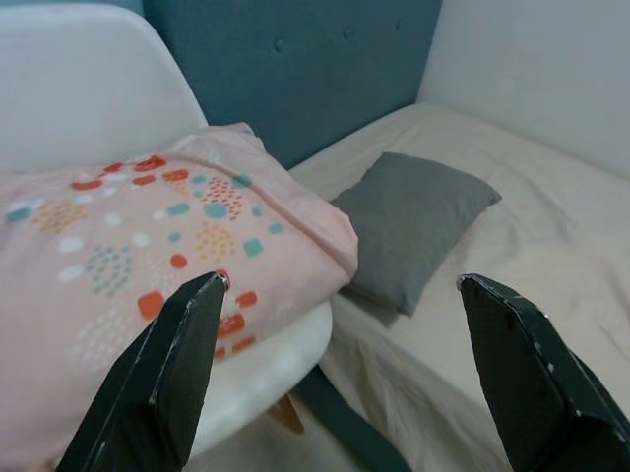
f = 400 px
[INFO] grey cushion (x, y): (413,221)
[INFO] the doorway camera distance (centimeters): No doorway visible.
